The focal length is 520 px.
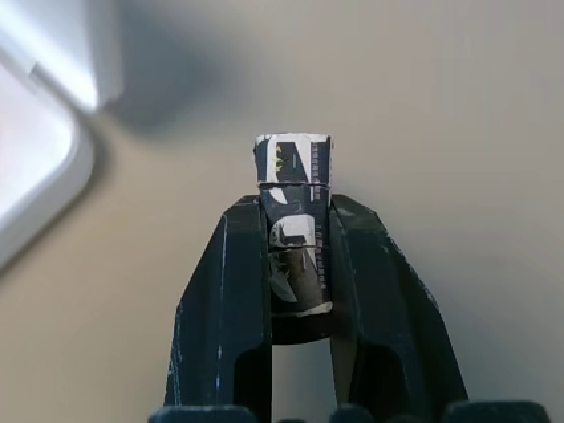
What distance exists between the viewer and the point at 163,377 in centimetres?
14.1

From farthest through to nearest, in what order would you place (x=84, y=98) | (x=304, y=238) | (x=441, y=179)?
1. (x=441, y=179)
2. (x=84, y=98)
3. (x=304, y=238)

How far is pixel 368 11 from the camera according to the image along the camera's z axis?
0.180 meters

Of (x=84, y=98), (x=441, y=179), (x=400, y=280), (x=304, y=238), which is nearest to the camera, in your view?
(x=400, y=280)

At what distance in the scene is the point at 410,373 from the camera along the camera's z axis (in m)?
0.077

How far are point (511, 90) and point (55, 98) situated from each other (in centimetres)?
14.5

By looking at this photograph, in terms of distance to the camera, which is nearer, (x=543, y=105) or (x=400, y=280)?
(x=400, y=280)

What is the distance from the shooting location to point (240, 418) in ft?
0.205

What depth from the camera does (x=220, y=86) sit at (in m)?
0.169

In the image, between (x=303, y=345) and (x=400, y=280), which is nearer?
(x=400, y=280)

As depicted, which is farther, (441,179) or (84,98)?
(441,179)

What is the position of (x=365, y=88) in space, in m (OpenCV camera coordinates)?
(0.027, -0.041, 0.171)

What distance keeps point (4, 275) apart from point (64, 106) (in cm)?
5.1

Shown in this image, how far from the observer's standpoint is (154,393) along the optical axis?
0.140 meters

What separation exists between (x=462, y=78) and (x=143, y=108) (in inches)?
4.14

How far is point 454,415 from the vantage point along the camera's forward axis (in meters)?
0.064

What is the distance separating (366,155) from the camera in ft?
0.539

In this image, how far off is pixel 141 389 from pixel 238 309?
0.225 ft

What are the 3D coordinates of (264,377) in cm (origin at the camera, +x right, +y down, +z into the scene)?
(-0.3, 2.6, 8.3)

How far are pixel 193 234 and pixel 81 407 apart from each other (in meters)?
0.055

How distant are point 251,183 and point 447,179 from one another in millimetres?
61

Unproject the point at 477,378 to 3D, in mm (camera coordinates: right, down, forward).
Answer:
(53, 46, 149)

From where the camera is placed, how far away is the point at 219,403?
0.072 m
